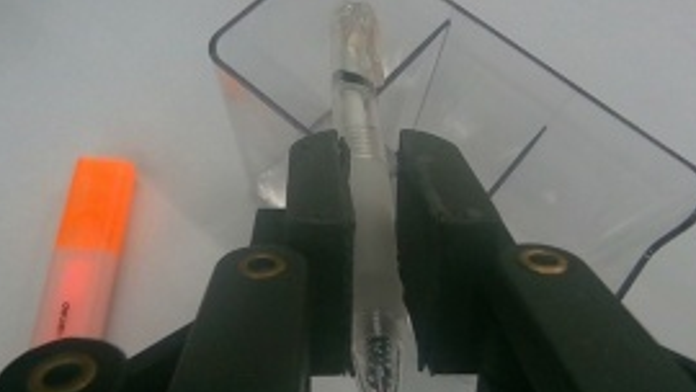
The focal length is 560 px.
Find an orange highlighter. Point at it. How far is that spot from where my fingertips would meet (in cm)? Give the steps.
Where the fingertips would meet: pixel (373, 215), depth ≈ 11.2 cm
Orange highlighter: pixel (73, 313), depth ≈ 20.9 cm
Forward = object depth - fingertip depth = 20.9 - 11.2 = 9.7 cm
Right of the fingertips ≈ -10.4 cm
Down from the fingertips ≈ 4.2 cm
Distance = √(forward² + right² + down²) = √(9.7² + (-10.4)² + 4.2²) = 14.8 cm
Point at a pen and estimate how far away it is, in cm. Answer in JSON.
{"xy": [369, 310], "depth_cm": 8.8}
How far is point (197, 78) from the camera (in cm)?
26.8
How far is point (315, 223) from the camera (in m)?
0.08
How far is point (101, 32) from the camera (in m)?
0.28
